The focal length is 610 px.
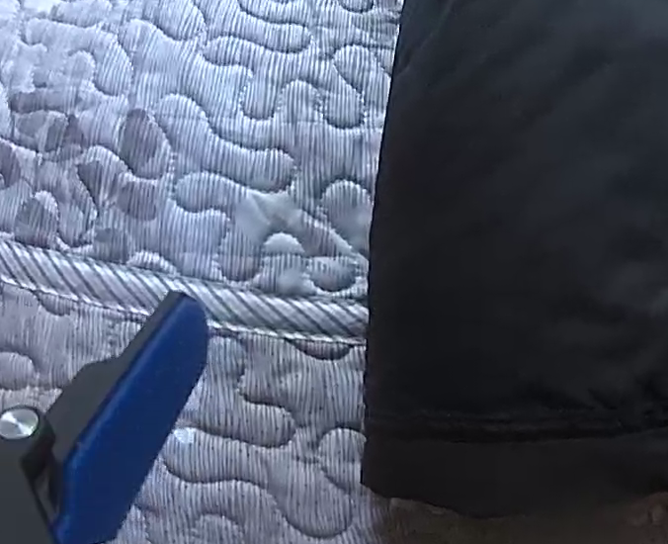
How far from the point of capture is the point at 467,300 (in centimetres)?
16.3

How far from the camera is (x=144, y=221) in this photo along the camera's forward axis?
22.8 centimetres

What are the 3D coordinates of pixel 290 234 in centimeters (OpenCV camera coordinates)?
(-1.7, -1.4, 23.1)

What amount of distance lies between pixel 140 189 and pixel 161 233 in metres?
0.020

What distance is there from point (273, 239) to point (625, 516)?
17.0cm

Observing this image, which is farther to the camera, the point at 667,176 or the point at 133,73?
the point at 133,73

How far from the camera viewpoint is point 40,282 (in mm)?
221

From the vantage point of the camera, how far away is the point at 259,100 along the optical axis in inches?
9.58

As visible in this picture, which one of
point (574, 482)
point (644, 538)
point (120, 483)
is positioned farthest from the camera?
point (644, 538)

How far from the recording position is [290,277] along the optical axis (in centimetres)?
22.6

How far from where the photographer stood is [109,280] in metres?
0.222

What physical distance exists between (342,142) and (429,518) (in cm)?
14.7

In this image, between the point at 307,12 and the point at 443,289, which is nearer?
the point at 443,289

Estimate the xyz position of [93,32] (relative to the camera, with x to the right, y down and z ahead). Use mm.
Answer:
(-116, -103, 251)

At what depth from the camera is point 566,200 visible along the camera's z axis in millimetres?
158

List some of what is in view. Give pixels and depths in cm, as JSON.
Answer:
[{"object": "pants", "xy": [622, 129], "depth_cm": 15.6}, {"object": "bed", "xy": [48, 40], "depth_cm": 25.1}]

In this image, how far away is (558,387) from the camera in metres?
0.151

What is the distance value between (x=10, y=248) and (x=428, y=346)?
17.0cm
